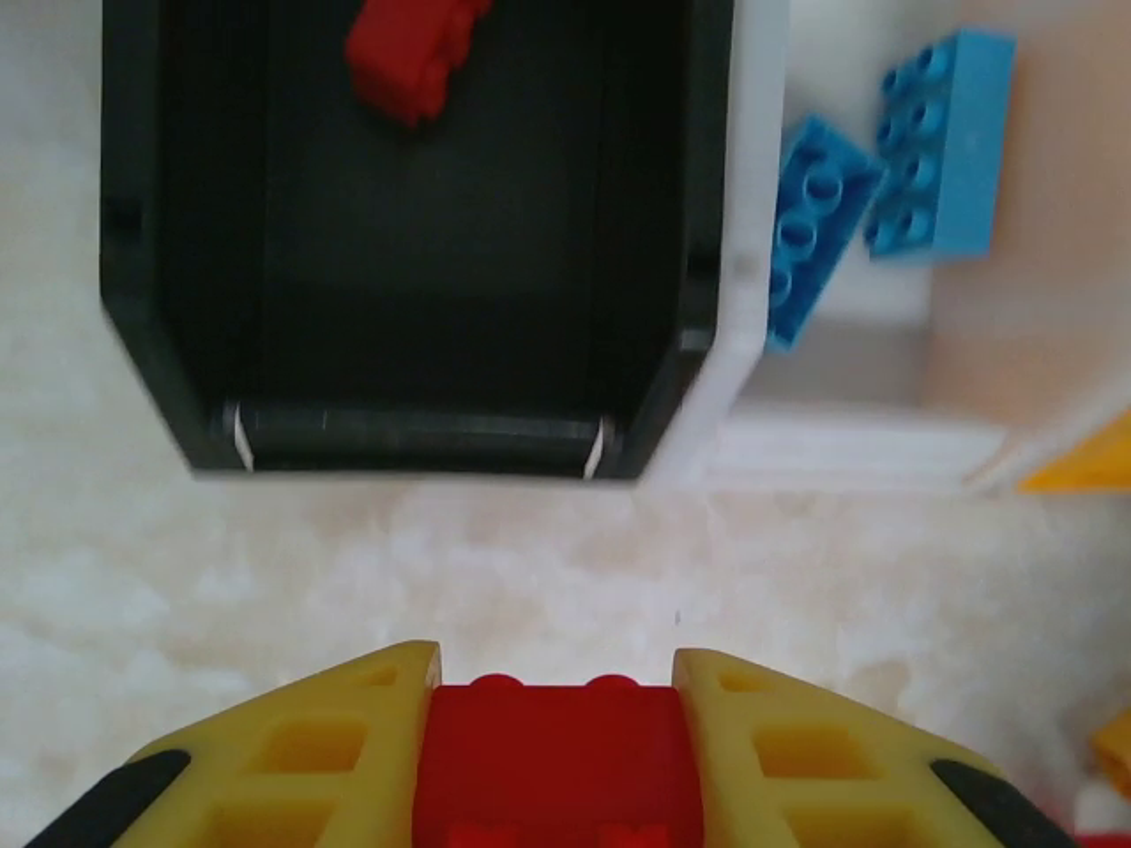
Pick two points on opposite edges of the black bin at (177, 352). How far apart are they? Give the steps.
Actual size ~ 13.2 cm
Edge pixels: (101, 238), (773, 243)
Apparent size = sqrt((773 - 101)**2 + (243 - 238)**2) = 672 px
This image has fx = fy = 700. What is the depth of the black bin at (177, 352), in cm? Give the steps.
Depth = focal length * actual size / apparent size = 700 * 13.2 / 672 = 13.8 cm
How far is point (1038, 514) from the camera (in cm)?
26.0
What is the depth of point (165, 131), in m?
0.130
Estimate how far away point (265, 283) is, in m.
0.202
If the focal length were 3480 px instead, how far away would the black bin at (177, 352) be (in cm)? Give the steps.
Depth = focal length * actual size / apparent size = 3480 * 13.2 / 672 = 68.4 cm
